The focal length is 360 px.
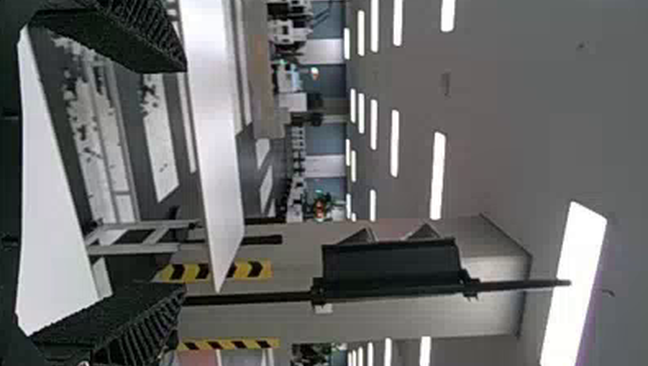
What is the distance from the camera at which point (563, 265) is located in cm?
225.4

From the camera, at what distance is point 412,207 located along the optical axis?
222.61 inches

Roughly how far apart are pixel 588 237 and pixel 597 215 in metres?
0.15

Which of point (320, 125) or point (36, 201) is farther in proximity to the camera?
point (320, 125)

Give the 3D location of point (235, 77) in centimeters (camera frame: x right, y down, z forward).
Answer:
(-129.9, -154.4, 517.3)

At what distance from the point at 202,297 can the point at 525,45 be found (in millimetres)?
2746

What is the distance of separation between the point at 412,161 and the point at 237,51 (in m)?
3.16

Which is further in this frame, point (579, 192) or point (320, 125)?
point (320, 125)

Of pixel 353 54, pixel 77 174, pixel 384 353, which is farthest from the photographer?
pixel 353 54

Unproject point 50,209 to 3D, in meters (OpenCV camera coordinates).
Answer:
(-0.413, 0.040, 0.527)

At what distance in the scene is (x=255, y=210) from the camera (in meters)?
6.30

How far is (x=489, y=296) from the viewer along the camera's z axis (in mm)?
2752

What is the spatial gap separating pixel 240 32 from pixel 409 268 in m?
4.95

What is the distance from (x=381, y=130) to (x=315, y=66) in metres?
3.37

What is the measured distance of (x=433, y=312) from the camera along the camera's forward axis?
9.033 feet

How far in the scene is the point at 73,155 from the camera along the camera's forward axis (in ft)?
5.40

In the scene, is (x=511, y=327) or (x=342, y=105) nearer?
(x=511, y=327)

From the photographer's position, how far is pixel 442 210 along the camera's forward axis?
440.5 centimetres

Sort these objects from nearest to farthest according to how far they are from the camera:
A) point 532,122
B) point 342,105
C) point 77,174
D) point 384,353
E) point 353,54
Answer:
point 77,174, point 532,122, point 384,353, point 353,54, point 342,105

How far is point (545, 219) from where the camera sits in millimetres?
2470

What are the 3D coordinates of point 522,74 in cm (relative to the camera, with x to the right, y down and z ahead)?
(148.1, -81.1, 264.2)

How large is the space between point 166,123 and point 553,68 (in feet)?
9.02

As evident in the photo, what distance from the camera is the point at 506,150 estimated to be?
292.2 centimetres
